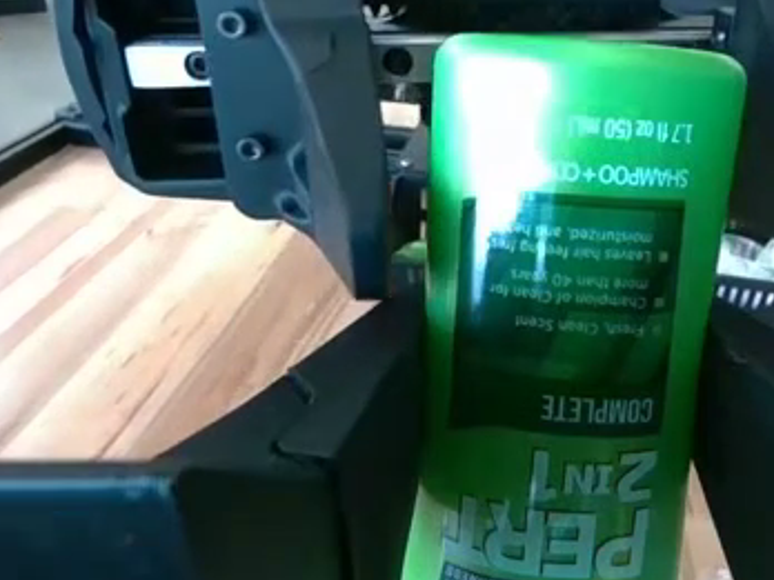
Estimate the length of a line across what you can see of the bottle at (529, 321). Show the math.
Actual span: about 3.5 cm
Edge pixels: (426, 314), (703, 333)
Apparent span = sqrt((703 - 426)^2 + (333 - 314)^2) = 278 px
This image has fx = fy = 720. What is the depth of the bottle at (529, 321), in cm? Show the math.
Distance from the camera = focal length * actual span / apparent span = 720 * 3.5 / 278 = 9.1 cm
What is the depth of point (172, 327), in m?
0.421
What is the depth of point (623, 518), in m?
0.090
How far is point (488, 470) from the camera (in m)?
0.090
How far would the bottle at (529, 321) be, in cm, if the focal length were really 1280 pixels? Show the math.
Distance from the camera = focal length * actual span / apparent span = 1280 * 3.5 / 278 = 16.1 cm
